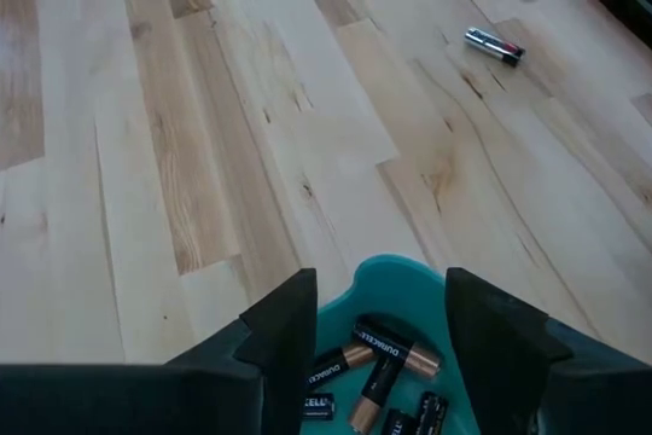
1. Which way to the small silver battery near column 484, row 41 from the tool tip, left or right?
right
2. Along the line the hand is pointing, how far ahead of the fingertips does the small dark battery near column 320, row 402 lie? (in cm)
about 6.7 centimeters
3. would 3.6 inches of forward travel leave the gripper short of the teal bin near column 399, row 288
no
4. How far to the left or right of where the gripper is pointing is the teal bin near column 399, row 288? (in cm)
right: 1.7 centimeters
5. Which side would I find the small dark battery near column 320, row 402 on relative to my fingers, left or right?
left
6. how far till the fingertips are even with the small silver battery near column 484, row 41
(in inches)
about 10.0 inches
